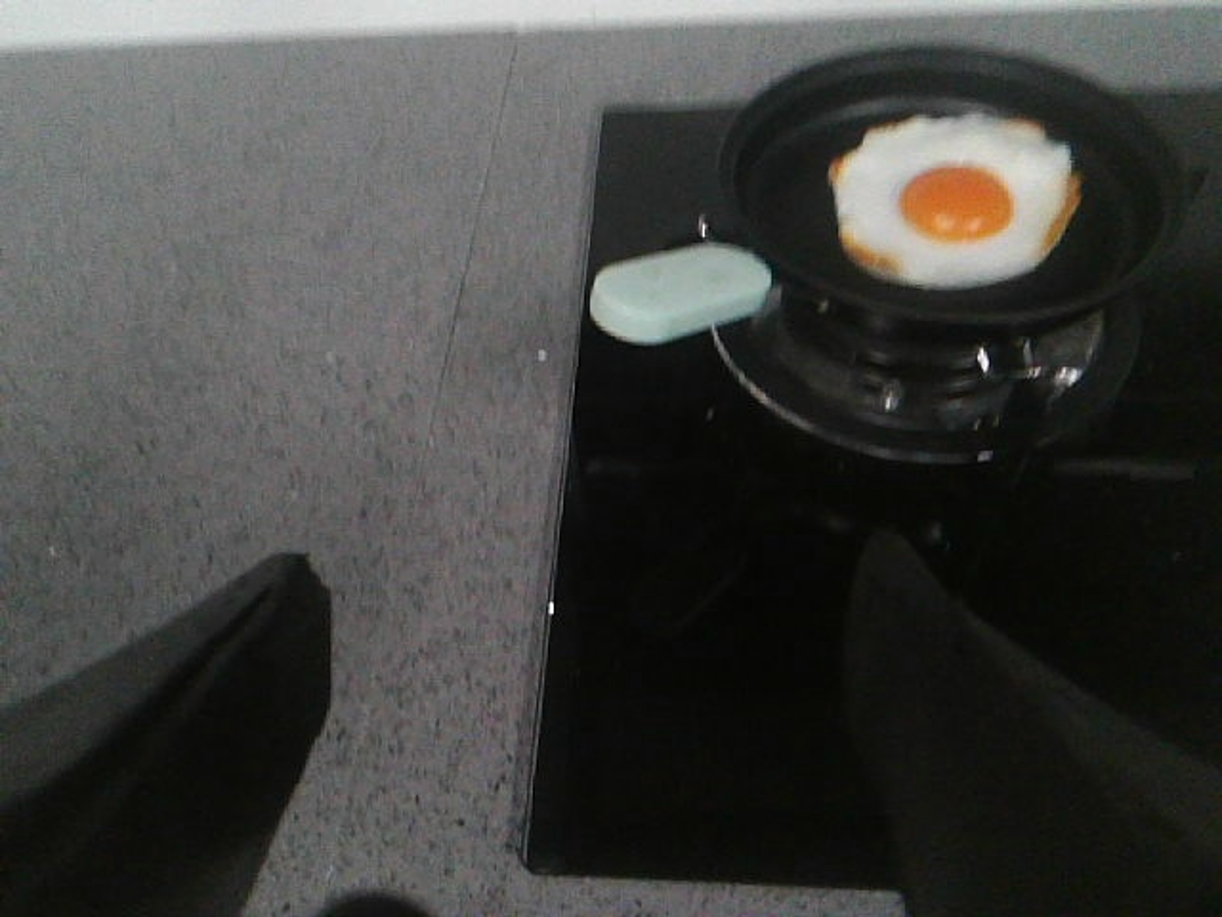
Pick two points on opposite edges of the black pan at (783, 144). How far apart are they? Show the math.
Actual size ≈ 15.8 cm
Edge pixels: (724, 190), (1184, 190)
Size in the image = 1184 - 724 = 460 px
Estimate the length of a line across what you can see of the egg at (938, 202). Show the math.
Actual size ≈ 9.0 cm
Edge pixels: (837, 209), (1079, 193)
Size in the image = √((1079 - 837)² + (209 - 193)²) = 243 px
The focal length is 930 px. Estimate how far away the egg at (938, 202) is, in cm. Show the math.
Distance from the camera = focal length × actual size / size in the image = 930 × 9.0 / 243 = 34.4 cm
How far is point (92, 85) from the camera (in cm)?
59.5
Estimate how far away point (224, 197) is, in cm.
51.0
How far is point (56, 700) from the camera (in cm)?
7.5
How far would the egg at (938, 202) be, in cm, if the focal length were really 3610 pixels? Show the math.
Distance from the camera = focal length × actual size / size in the image = 3610 × 9.0 / 243 = 133.7 cm
